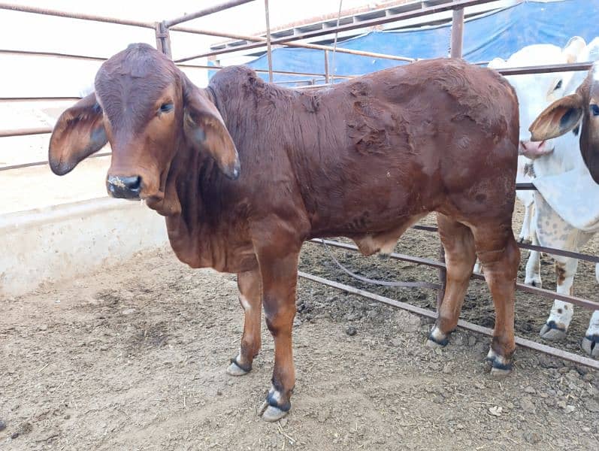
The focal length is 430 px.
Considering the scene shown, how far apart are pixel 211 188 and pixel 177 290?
6.83ft

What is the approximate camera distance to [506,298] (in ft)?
8.75

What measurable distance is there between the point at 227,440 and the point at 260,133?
1.58 meters

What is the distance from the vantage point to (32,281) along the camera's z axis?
3920 mm

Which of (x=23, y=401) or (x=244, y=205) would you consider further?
(x=23, y=401)

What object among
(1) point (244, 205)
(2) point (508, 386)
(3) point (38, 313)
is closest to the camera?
(1) point (244, 205)

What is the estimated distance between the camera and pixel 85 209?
4.23 metres

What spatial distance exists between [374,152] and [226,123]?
77 cm

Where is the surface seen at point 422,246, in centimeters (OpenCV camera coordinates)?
(134, 23, 476)

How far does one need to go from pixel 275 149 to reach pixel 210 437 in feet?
4.99

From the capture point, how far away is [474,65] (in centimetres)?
249

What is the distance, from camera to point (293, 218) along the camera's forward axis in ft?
7.25

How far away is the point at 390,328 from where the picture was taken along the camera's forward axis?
10.6 ft

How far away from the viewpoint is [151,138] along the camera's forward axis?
5.89 feet

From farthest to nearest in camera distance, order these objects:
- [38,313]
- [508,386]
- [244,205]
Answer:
[38,313] > [508,386] > [244,205]

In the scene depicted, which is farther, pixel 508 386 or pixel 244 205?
pixel 508 386

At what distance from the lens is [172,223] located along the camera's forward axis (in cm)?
229

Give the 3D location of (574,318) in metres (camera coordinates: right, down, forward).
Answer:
(2.00, 0.67, 3.16)

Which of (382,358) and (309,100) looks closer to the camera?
(309,100)

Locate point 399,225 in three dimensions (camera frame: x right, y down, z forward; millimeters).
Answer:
(592, -2, 2576)

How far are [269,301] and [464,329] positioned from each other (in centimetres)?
156

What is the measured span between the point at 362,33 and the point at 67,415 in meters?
10.7

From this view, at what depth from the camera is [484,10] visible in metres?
9.74
